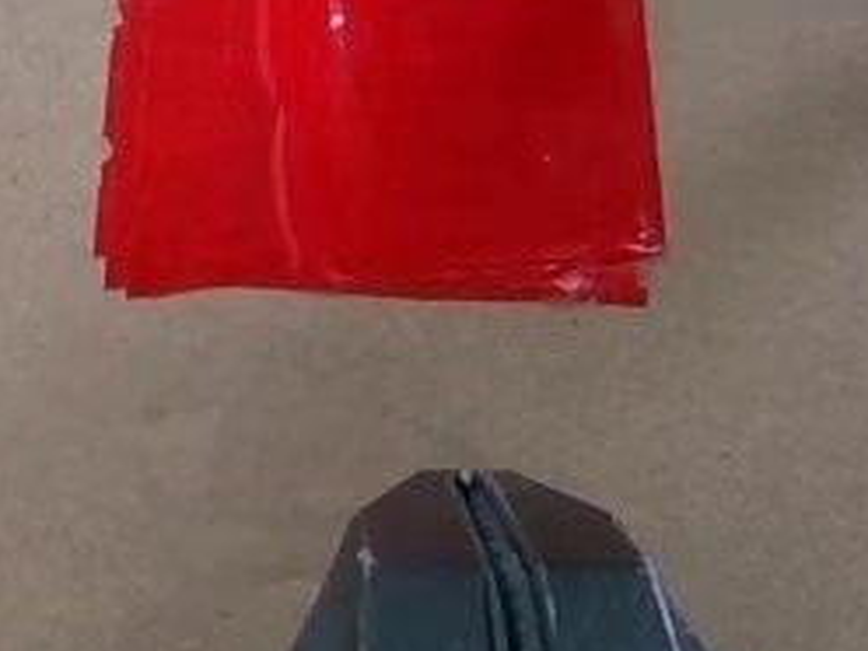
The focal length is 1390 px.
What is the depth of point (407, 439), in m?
0.10
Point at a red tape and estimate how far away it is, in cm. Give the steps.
Pixel: (376, 89)
Endpoints: (108, 84), (647, 92)
Apparent size = sqrt((647 - 108)**2 + (92 - 84)**2) = 539 px
Real size ~ 4.6 cm
Depth = focal length * real size / apparent size = 1390 * 4.6 / 539 = 11.9 cm
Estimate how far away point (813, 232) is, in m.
0.12
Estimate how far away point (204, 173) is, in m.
0.12
